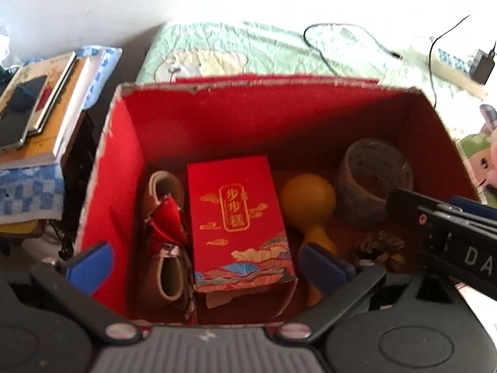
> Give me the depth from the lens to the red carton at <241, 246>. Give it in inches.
Around 9.7 in.
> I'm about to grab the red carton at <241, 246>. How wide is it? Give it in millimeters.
I'd estimate 81 mm.
